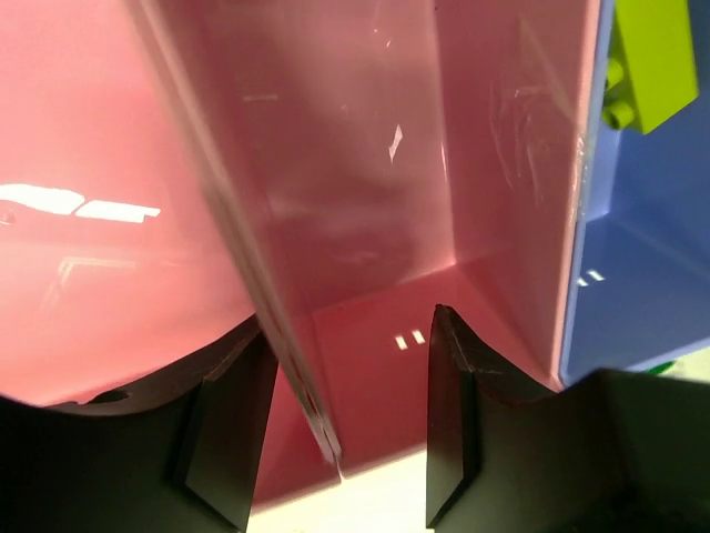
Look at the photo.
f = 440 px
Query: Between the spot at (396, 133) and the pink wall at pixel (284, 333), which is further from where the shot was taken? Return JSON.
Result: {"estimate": "spot at (396, 133)"}
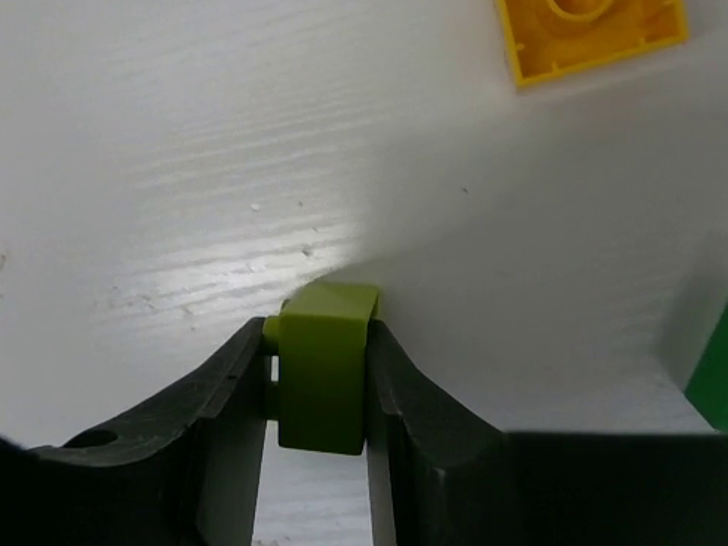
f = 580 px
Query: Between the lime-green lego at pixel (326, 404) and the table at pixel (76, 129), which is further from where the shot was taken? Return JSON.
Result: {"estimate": "table"}
